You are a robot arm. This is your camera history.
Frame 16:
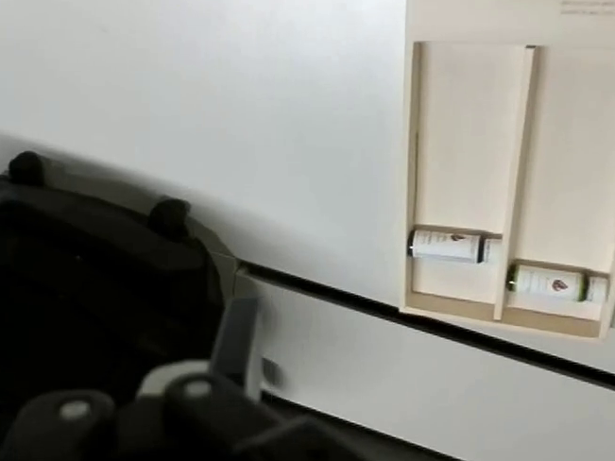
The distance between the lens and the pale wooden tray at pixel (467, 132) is 56 centimeters.
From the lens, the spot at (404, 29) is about 52 centimeters away.
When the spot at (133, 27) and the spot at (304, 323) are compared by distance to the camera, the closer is the spot at (133, 27).
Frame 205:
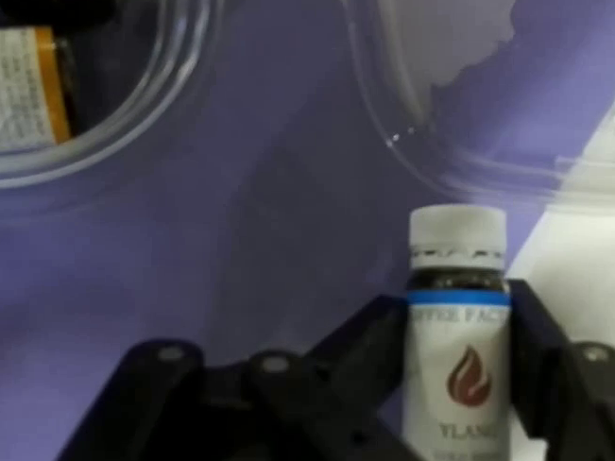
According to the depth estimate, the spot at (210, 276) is 16 centimeters from the camera.
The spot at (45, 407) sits 15 centimeters from the camera.
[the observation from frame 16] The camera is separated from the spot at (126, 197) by 72 centimeters.
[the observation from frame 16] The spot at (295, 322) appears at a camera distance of 73 centimeters.
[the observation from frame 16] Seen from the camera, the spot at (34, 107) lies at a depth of 70 centimeters.
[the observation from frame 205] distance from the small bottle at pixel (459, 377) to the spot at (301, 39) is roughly 9 centimeters
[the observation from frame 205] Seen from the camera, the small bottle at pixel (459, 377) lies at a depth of 14 centimeters.
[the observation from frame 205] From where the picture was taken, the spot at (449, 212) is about 15 centimeters away.
